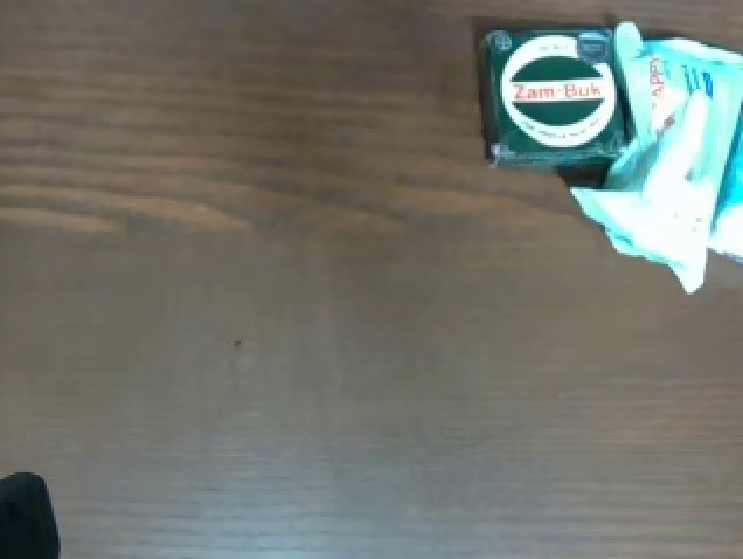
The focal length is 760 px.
### What depth does the camera see the dark green Zam-Buk tin at?
A) 76.9 centimeters
B) 36.0 centimeters
C) 164.2 centimeters
B

### width of the dark green Zam-Buk tin?
A) 6.4 centimeters
B) 1.5 centimeters
C) 3.1 centimeters
D) 0.7 centimeters
A

